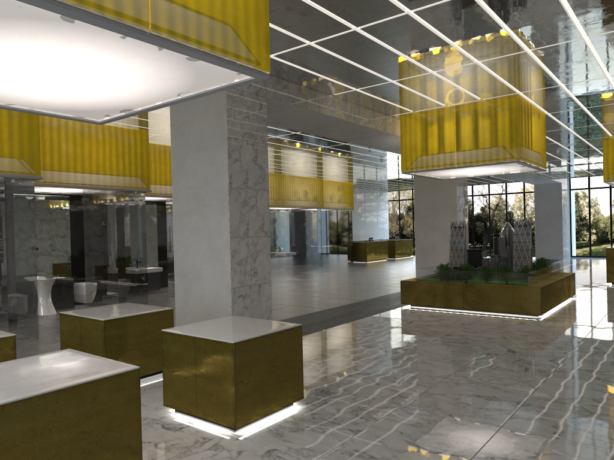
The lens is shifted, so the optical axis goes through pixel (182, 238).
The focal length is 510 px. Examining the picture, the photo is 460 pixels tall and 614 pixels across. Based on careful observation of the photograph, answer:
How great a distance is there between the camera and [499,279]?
14359mm

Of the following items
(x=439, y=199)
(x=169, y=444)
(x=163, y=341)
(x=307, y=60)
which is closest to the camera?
(x=169, y=444)

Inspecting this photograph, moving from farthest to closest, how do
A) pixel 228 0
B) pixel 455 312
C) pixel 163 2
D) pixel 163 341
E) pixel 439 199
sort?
pixel 439 199
pixel 455 312
pixel 163 341
pixel 228 0
pixel 163 2

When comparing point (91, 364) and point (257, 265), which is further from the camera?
point (257, 265)

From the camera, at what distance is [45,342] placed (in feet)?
39.2

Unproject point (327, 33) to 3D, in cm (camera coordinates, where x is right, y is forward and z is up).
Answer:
(254, 892, 356)

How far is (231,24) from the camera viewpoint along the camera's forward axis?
16.5 feet

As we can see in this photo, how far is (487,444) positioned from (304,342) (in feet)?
18.1

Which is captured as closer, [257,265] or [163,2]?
[163,2]

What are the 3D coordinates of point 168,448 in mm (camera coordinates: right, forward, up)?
(-168, 5883, -2430)

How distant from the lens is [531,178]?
31529 millimetres

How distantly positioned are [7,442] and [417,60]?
10315 millimetres

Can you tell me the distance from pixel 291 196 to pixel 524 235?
53.2ft

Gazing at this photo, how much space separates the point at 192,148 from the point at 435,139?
8209 mm

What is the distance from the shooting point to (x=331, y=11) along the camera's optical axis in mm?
7997

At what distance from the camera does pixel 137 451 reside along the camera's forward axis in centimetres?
508

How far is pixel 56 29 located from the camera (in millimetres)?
4123

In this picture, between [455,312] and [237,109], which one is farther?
[455,312]

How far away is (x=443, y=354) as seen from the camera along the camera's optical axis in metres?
9.96

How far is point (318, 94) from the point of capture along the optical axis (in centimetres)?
1259

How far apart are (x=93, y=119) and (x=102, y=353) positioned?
11.8 ft

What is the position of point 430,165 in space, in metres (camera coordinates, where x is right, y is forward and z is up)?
(7.22, 14.91, 2.11)

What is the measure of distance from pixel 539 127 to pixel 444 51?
7.56 meters
